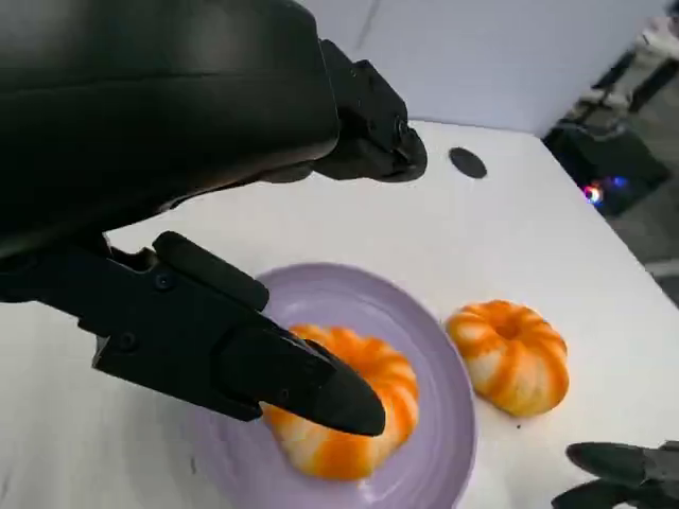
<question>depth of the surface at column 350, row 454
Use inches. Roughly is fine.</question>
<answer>Roughly 9 in.</answer>
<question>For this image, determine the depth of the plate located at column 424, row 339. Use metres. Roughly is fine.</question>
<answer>Close to 0.33 m.</answer>
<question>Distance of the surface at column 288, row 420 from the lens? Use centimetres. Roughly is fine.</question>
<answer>Somewhere near 24 cm.</answer>
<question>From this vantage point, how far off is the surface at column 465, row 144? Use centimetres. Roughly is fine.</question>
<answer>Close to 56 cm.</answer>
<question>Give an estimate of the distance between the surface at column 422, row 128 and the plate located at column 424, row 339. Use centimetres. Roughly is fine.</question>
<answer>Around 32 cm, point to point.</answer>
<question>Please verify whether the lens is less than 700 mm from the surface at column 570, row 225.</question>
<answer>Yep.</answer>
